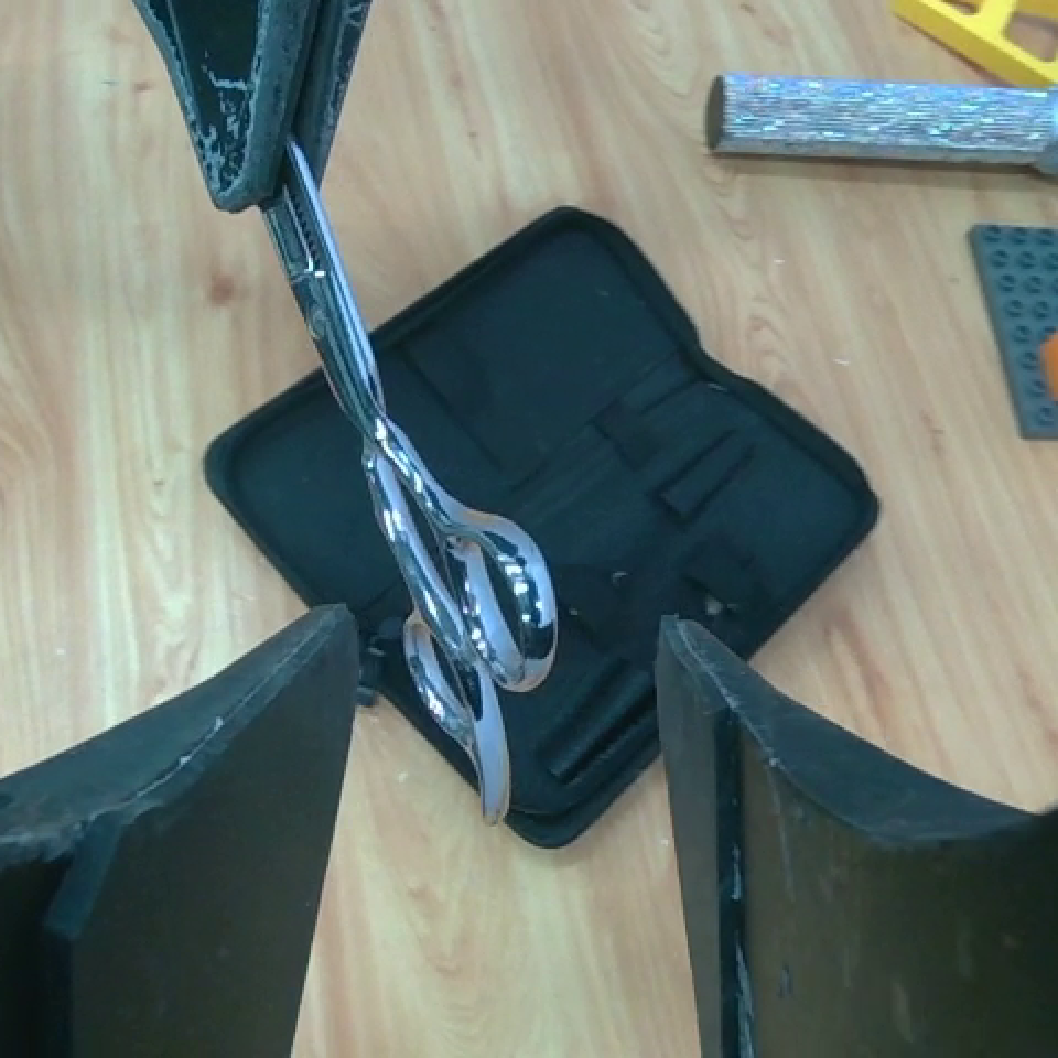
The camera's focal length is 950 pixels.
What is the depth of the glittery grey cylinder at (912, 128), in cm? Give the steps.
Physical size ≈ 3.8 cm
Edge pixels: (912, 159), (914, 84)
Size in the image = sqrt((914 - 912)^2 + (159 - 84)^2) = 75 px
Depth = focal length * physical size / size in the image = 950 * 3.8 / 75 = 48.1 cm
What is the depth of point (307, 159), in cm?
17.1
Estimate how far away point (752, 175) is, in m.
0.515
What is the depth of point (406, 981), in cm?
34.2
